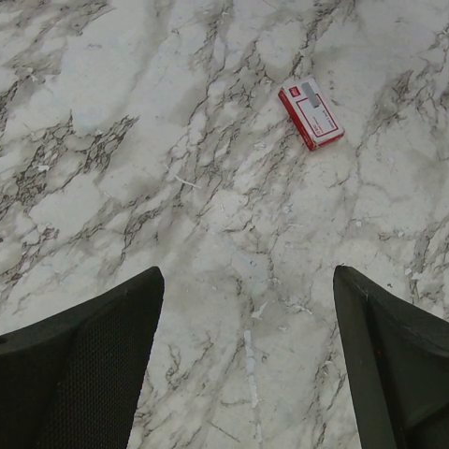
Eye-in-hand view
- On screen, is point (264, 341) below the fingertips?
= yes
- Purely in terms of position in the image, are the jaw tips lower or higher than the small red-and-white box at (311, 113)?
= lower
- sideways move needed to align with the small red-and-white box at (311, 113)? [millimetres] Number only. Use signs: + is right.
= 53
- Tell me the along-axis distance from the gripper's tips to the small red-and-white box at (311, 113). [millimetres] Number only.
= 236
